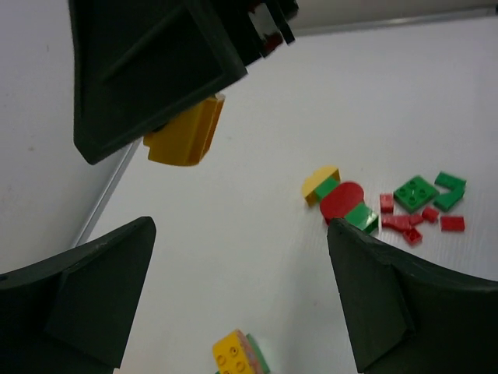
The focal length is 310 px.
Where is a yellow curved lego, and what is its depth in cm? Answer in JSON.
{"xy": [329, 171], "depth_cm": 42.1}
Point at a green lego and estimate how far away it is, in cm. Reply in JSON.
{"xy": [417, 191], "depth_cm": 38.0}
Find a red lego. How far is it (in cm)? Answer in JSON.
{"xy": [450, 222], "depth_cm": 35.9}
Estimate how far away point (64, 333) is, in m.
0.08
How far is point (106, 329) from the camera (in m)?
0.10
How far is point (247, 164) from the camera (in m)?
0.52
